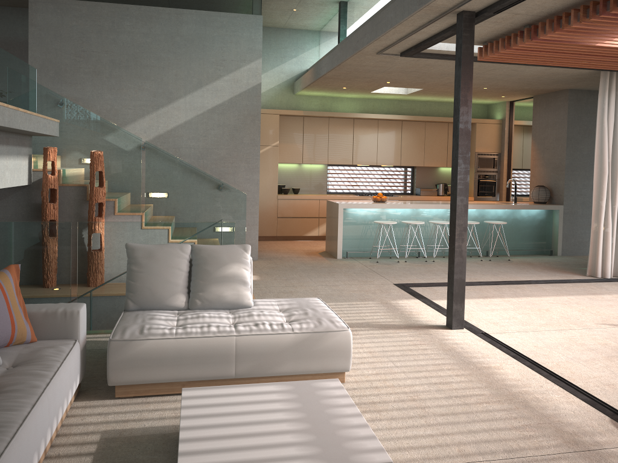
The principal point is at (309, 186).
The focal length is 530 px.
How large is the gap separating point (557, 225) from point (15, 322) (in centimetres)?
883

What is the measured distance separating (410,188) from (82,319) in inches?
364

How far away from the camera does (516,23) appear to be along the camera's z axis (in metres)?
5.24

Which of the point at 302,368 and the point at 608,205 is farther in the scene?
the point at 608,205

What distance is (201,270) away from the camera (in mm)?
4075

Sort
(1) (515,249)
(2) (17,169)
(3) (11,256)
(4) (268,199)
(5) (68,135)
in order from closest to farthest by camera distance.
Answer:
(3) (11,256)
(2) (17,169)
(5) (68,135)
(1) (515,249)
(4) (268,199)

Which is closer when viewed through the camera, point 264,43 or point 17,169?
point 17,169

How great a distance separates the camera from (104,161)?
656 centimetres

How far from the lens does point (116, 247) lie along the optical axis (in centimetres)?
461

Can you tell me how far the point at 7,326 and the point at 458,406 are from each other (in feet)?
9.03

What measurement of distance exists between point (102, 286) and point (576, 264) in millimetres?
7297

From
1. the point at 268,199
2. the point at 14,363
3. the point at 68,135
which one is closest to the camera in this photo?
the point at 14,363

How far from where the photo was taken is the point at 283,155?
10.7 m

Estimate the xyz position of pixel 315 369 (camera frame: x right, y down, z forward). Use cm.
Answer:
(5, 123, 358)

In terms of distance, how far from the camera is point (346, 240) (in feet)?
28.9

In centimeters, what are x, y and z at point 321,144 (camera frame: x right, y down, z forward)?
(26, -86, 1081)

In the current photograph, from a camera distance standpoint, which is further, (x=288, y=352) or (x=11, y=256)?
(x=11, y=256)

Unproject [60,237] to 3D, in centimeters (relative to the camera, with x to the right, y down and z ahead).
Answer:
(-210, 43, 451)

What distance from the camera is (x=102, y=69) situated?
7.75 m

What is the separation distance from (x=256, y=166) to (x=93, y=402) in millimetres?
5253

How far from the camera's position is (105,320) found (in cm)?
461

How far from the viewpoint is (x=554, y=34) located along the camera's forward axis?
4926 millimetres

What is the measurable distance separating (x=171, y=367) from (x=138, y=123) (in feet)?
17.2
